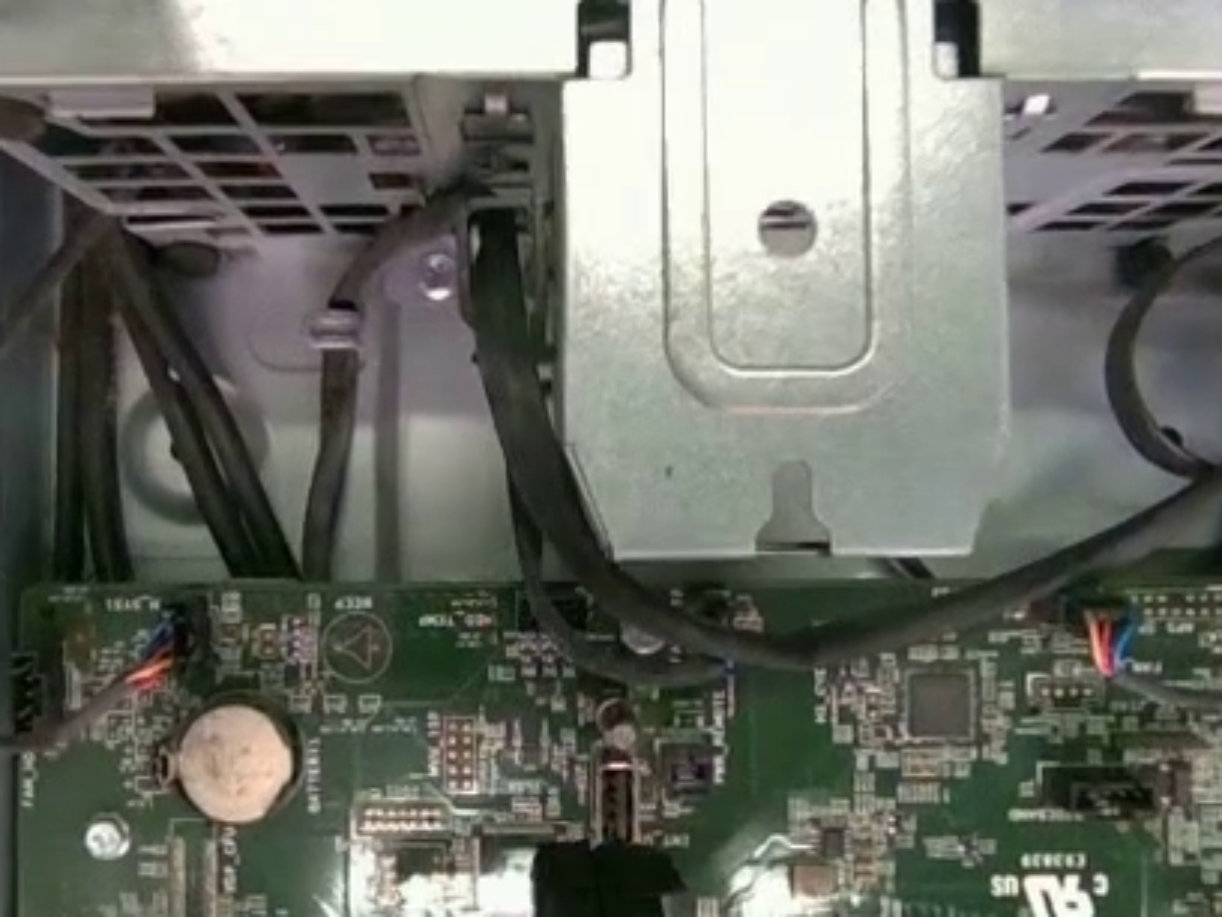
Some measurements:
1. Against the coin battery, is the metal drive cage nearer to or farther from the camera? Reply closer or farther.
Closer.
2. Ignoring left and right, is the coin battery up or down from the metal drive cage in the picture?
Down.
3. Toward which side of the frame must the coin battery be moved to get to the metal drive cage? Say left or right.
Right.
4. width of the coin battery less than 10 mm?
Nope.
